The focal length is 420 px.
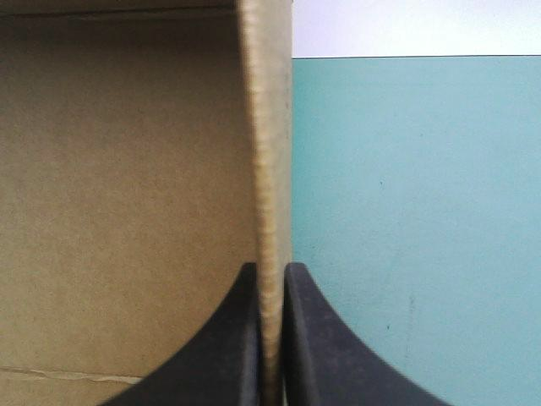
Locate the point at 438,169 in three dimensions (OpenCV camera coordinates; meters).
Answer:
(0.204, -0.017, 0.508)

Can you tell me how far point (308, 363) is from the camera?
0.071 metres

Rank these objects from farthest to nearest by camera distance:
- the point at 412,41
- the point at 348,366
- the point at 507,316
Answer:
the point at 412,41 → the point at 507,316 → the point at 348,366

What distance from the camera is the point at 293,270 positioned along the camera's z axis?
112 mm

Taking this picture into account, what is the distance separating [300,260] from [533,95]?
0.358 m

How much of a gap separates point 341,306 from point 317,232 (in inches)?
3.59

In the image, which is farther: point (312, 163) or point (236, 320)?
point (312, 163)

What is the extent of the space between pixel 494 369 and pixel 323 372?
41.3cm

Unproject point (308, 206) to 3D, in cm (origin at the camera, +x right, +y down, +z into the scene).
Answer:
(4.9, 2.9, 52.2)

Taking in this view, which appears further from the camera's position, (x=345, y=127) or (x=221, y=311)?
(x=345, y=127)

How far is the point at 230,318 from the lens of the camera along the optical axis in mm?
87

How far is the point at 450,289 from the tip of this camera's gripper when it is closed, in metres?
0.378

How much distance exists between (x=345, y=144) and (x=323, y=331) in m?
0.483

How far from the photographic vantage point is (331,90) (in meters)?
0.595

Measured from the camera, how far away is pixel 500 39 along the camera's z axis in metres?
0.564

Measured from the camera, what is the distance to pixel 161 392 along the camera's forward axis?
0.061 meters

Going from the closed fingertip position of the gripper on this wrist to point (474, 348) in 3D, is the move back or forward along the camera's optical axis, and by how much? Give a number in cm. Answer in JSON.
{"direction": "forward", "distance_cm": 28.8}

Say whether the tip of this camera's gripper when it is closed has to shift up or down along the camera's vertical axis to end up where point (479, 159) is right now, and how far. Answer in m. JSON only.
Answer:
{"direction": "up", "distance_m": 0.061}

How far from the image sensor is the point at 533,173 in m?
0.480

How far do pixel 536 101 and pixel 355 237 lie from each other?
0.286 meters

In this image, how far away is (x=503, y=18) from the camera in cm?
54.8

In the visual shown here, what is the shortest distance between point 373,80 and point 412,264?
0.266 metres

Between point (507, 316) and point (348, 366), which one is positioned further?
point (507, 316)

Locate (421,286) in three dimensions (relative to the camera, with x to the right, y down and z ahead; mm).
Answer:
(162, 110, 449)

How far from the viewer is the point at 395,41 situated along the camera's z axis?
0.595m

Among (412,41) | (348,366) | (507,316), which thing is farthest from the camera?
(412,41)

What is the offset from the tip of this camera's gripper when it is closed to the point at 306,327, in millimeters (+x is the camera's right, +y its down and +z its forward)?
(6, -3, -38)
